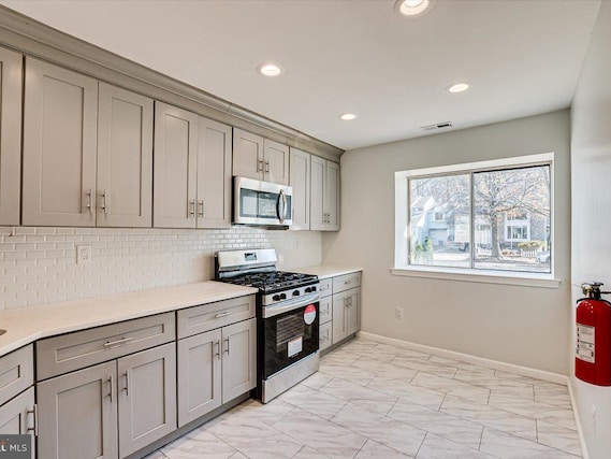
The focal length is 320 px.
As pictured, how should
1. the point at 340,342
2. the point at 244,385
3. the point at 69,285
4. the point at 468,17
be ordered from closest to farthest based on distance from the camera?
the point at 468,17
the point at 69,285
the point at 244,385
the point at 340,342

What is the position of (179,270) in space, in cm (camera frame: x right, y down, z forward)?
(-110, 36, 279)

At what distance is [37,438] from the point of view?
4.86ft

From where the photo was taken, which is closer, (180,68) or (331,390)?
(180,68)

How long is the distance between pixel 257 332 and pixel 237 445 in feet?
2.59

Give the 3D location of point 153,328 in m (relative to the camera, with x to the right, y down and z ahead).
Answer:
(-0.93, 0.61, 1.95)

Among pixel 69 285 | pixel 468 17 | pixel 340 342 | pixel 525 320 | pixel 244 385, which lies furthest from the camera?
pixel 340 342

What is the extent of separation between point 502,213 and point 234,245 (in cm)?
288

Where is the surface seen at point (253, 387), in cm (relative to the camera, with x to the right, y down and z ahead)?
(-42, 129, 261)

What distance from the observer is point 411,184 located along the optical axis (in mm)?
4139

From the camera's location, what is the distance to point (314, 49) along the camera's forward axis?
1.94 meters

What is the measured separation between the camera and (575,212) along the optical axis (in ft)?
8.45

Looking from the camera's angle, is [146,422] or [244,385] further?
[244,385]

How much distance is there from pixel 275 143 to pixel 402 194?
5.77 ft

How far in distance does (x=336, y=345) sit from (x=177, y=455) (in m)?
2.22

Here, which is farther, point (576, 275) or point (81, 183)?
point (576, 275)

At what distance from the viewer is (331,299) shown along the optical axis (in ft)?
12.0

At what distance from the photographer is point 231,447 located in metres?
2.07

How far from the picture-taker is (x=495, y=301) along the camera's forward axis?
3.30 meters

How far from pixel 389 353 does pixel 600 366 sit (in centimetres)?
255

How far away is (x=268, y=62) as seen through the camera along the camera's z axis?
2.08 meters

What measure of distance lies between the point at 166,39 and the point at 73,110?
70 cm

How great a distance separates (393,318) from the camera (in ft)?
13.0
